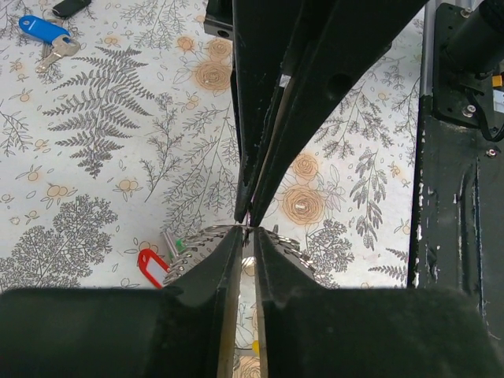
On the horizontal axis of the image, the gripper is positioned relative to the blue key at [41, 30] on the right.
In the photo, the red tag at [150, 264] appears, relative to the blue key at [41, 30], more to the right.
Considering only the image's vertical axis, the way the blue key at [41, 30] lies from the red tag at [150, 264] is up.
